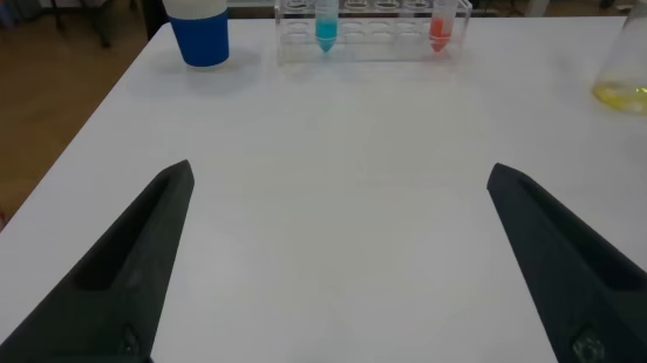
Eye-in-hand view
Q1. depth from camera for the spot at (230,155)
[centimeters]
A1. 35.7

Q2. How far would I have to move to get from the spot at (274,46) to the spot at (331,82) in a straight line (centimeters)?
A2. 13.1

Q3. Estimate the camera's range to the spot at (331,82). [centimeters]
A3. 46.4

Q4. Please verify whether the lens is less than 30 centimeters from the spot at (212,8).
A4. No

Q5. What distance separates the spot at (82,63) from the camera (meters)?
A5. 2.110

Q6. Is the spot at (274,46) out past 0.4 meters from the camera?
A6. Yes

